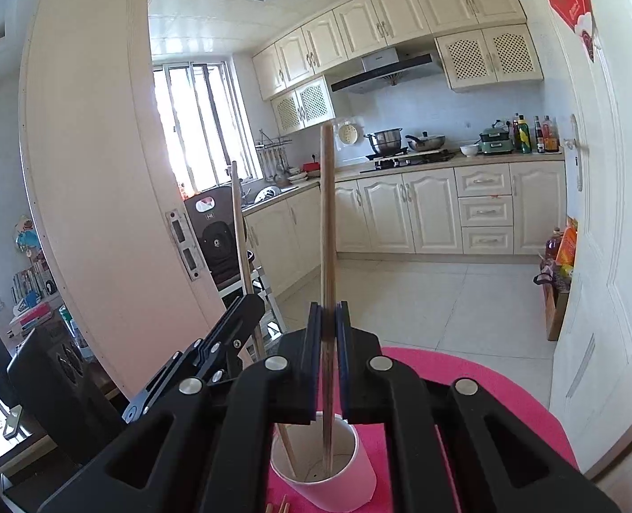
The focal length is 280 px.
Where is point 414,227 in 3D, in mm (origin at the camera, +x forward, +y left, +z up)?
(2036, -758, 224)

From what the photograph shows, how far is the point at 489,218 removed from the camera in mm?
1622

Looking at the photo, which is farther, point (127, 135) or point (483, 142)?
point (483, 142)

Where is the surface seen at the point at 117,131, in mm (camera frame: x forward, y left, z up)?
(352, 350, 210)

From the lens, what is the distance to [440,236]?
76.09 inches

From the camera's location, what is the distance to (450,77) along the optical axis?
1.519m

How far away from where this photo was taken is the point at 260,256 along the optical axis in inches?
77.00

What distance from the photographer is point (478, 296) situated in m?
1.487

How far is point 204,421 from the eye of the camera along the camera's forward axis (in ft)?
0.206

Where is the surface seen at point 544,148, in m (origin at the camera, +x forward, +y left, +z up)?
(1.229, -1.485, 0.686)

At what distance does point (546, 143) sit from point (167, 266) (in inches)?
80.82

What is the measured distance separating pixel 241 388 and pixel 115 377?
1.583 feet

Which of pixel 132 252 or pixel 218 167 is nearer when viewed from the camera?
pixel 132 252

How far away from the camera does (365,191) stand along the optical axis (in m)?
2.164

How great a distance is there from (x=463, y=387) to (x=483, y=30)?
2.227m

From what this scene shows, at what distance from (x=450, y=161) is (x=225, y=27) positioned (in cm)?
208.6

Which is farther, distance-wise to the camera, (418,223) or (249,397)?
(418,223)

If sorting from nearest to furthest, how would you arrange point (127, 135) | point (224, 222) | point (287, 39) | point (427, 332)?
point (127, 135) → point (224, 222) → point (427, 332) → point (287, 39)

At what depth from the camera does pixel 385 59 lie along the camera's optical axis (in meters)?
1.678

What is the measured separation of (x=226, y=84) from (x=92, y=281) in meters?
2.709

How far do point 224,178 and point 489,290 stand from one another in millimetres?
2398

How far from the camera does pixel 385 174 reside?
198.8cm

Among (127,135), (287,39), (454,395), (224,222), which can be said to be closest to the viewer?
(454,395)
